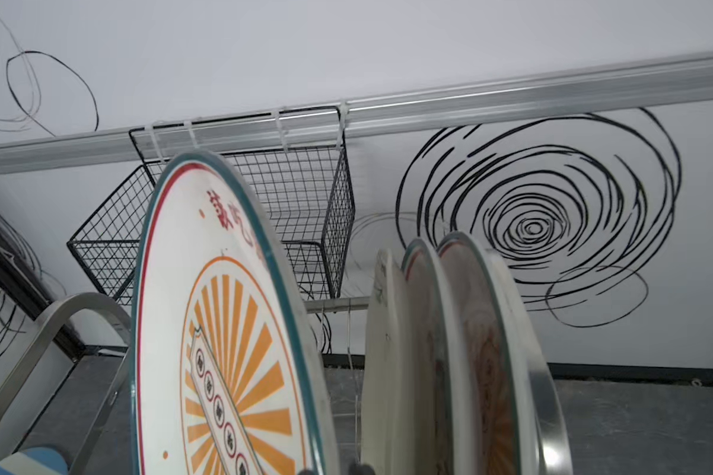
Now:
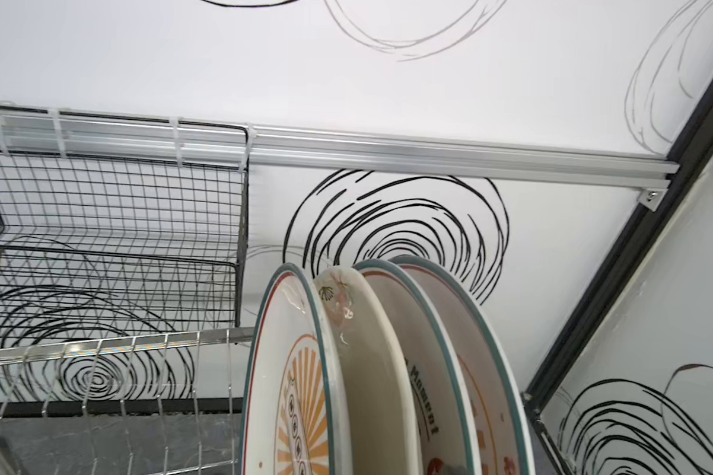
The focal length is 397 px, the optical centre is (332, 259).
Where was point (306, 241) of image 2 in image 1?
[418, 205]
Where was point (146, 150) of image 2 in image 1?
[258, 142]
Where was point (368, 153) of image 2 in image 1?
[474, 106]
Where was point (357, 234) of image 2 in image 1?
[472, 193]
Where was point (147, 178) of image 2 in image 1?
[263, 166]
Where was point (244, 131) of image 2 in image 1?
[336, 109]
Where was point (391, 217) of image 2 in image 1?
[511, 170]
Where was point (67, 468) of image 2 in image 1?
hidden
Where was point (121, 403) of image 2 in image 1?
hidden
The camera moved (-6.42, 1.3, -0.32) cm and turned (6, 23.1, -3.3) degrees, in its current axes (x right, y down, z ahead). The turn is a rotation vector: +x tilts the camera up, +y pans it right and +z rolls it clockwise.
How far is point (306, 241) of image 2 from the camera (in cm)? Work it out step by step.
In image 1: (418, 205)
Lens distortion: small
Corrected for the turn = (418, 205) rotated by (-6, -23.1, 3.3) degrees = (257, 248)
Parallax in x = 257 − 306 = -49 px
Pixels from centre = 257 − 332 = -75 px
Depth = (focal length × move right − pixels from centre × move ahead) ÷ parallax = (397 × (-6.42) − (-75) × (-0.32)) ÷ (-49) = (-2548.74 − 24) ÷ (-49) = -2572.74 ÷ (-49) = 52.5 cm
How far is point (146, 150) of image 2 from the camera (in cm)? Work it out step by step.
In image 1: (258, 142)
Lens distortion: small
Corrected for the turn = (258, 142) rotated by (-6, -23.1, 3.3) degrees = (80, 161)
Parallax in x = 80 − 146 = -66 px
Pixels from centre = 80 − 332 = -252 px
Depth = (focal length × move right − pixels from centre × move ahead) ÷ parallax = (397 × (-6.42) − (-252) × (-0.32)) ÷ (-66) = (-2548.74 − 80.64) ÷ (-66) = -2629.38 ÷ (-66) = 39.8 cm
